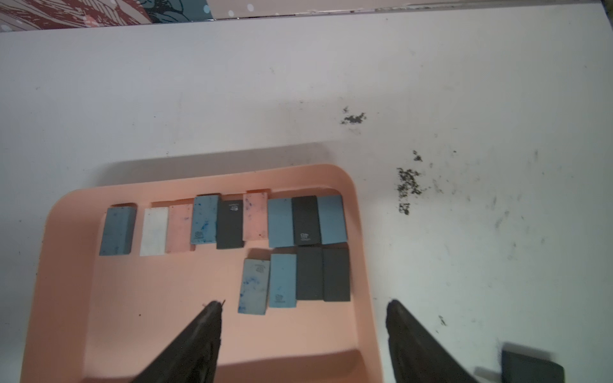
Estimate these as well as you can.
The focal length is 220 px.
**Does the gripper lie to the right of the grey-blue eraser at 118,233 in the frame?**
Yes

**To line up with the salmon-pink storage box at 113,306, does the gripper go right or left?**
Left

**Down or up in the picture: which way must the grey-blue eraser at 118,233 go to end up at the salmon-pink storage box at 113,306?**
Down

